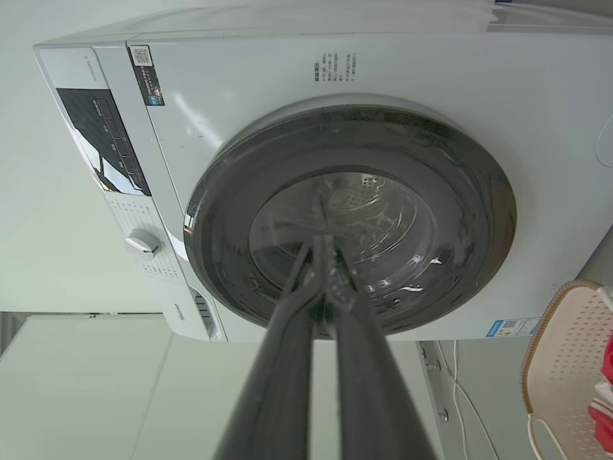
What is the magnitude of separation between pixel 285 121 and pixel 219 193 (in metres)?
0.13

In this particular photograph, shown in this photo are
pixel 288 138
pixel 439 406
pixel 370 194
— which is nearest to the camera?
pixel 288 138

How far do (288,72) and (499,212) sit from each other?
329 millimetres

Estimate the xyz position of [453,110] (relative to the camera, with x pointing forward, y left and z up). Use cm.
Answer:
(37.8, -18.1, 14.7)

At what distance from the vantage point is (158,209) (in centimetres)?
49.6

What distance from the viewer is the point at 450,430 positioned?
1301 millimetres

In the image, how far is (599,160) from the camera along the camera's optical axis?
425mm

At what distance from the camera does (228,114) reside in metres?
0.39

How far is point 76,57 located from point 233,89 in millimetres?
183

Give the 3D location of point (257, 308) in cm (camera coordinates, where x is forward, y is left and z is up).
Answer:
(59.5, 9.1, -14.6)

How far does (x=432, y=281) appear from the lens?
1.813ft

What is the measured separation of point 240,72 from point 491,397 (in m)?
1.16

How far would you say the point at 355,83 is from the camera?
360mm

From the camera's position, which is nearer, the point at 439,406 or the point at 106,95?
the point at 106,95

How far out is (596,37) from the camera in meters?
0.33

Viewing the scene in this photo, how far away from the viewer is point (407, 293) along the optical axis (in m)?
0.59

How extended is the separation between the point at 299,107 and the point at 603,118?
401 mm

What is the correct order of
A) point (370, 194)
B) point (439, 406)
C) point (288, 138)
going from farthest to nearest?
point (439, 406) → point (370, 194) → point (288, 138)

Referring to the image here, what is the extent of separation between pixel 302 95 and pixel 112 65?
219 millimetres

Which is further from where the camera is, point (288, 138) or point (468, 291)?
point (468, 291)

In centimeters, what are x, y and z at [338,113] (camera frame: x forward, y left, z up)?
(33.1, -3.4, 12.3)

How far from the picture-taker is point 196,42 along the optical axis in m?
0.34

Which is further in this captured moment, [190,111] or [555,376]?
[555,376]
